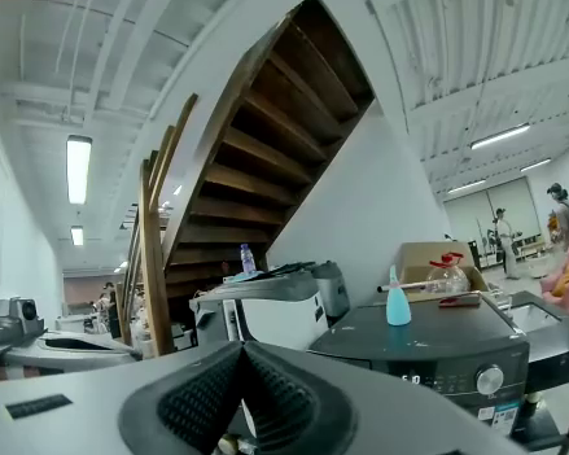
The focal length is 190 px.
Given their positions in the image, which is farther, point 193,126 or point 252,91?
point 193,126

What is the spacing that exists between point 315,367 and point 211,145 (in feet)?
4.116

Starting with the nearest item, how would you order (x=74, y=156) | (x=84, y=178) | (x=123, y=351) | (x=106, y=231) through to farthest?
(x=123, y=351), (x=74, y=156), (x=84, y=178), (x=106, y=231)

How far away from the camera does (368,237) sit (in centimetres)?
187.0

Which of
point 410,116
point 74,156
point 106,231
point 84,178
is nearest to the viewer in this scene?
point 74,156

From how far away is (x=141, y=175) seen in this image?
156.3 centimetres

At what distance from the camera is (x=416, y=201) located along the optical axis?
172.0 cm

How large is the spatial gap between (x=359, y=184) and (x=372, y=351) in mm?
1737

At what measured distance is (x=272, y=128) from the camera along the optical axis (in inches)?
54.75

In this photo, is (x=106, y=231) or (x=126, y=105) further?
(x=106, y=231)

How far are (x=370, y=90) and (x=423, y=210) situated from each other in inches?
49.86

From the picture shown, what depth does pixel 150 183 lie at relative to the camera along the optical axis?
1.521 meters

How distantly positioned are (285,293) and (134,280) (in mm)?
2051

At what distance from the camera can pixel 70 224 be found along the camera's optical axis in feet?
7.714

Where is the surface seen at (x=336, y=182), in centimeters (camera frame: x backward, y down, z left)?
(-204.9, -47.4, -54.6)

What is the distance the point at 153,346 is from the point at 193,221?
116.0 centimetres

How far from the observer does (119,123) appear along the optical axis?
1301 millimetres

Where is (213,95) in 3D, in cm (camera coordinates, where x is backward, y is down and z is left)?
(-122.3, -97.4, 47.8)

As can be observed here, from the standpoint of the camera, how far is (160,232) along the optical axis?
153.8cm

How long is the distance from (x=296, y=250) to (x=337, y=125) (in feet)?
4.523

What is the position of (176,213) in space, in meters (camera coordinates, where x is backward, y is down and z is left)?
(-1.342, -0.121, 0.811)

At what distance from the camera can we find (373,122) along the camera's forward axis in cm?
188.9
